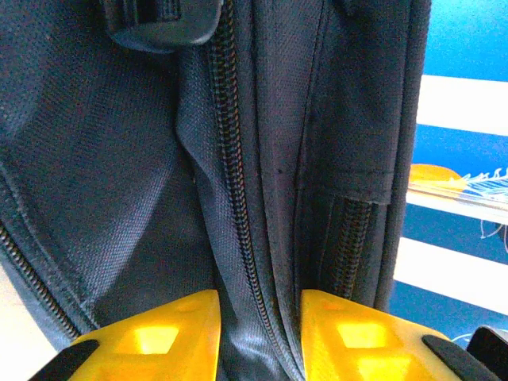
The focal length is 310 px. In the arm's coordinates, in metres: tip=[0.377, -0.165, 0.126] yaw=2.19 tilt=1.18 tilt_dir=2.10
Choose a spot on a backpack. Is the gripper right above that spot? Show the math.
Backpack: pixel (120, 159)
Where the gripper would land: (248, 300)
Gap right in the image ~ 0.002 m
Gap up in the image ~ 0.039 m
Image right, in the arm's axes = (cos(yaw), sin(yaw)) = (cos(2.19), sin(2.19)) = (-0.580, 0.814)
Image up, in the arm's axes = (-sin(yaw), cos(yaw)) = (-0.814, -0.580)
Move = gap right * image right + gap up * image up = 0.002 * (-0.580, 0.814) + 0.039 * (-0.814, -0.580) = (-0.033, -0.021) m
Target = tip + move = (0.377, -0.165) + (-0.033, -0.021) = (0.344, -0.186) m
Distance to move = sqrt((-0.033)**2 + (-0.021)**2) = 0.039 m
Lined up (within 0.02 m)? 0.039 >= 0.02, so no
